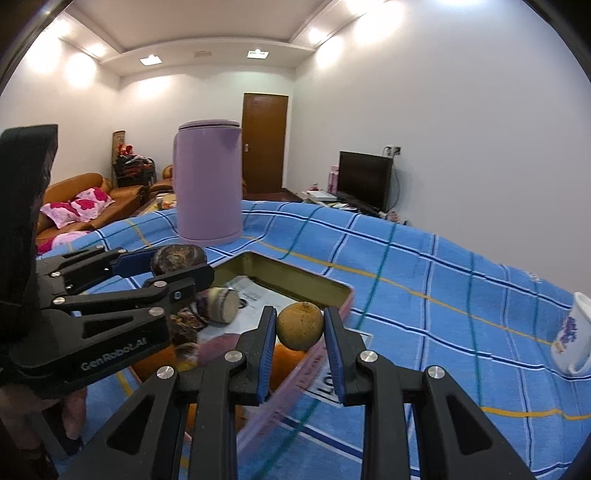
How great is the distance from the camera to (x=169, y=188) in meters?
2.80

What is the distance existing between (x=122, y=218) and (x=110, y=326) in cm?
279.0

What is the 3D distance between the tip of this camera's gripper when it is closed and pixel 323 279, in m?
0.12

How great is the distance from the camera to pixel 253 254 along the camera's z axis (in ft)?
0.93

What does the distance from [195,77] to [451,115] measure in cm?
424.9

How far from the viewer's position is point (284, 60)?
3.07 meters

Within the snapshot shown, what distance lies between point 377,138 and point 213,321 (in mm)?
2086

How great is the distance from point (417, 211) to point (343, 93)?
5.718ft

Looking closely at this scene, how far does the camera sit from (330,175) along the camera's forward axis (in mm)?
2469

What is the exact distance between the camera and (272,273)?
0.28m

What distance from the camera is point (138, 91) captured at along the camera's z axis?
2639mm

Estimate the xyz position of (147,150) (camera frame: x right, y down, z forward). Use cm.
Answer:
(-280.7, -192.9, 322.2)

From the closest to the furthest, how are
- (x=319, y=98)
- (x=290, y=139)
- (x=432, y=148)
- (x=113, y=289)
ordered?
(x=113, y=289), (x=432, y=148), (x=319, y=98), (x=290, y=139)

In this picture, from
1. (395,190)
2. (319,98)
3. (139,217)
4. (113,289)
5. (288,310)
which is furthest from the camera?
(319,98)

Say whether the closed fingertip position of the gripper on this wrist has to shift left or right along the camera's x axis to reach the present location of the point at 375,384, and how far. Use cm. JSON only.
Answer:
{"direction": "right", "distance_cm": 2.4}

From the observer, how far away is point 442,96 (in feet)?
3.37

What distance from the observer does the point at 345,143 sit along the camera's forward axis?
2270mm

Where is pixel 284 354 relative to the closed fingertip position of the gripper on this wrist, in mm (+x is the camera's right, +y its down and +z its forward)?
(-11, 36, 24)

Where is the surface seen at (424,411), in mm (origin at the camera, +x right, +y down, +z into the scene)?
(42, 52, 53)

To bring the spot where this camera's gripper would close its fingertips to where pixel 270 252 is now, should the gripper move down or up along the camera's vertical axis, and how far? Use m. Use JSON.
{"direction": "up", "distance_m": 0.039}

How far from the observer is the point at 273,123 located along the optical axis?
3851mm

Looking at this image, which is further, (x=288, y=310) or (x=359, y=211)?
(x=359, y=211)

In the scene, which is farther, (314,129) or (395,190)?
(314,129)

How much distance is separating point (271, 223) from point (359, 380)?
40.2 centimetres

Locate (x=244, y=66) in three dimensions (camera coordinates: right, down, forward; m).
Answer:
(-1.017, -3.597, 3.153)

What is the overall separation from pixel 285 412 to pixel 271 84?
4.81 meters

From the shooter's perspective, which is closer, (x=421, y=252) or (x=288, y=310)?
(x=288, y=310)
